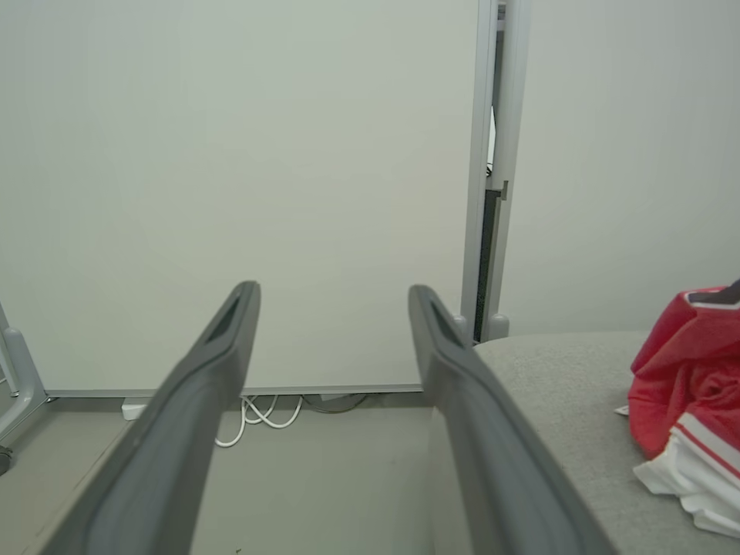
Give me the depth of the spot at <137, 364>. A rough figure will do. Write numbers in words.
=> Seventy-nine centimetres
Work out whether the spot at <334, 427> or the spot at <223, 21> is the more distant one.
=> The spot at <334, 427>
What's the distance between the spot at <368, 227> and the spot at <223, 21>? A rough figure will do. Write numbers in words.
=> Forty-one centimetres
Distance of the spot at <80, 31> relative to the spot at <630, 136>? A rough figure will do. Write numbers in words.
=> Ninety-three centimetres
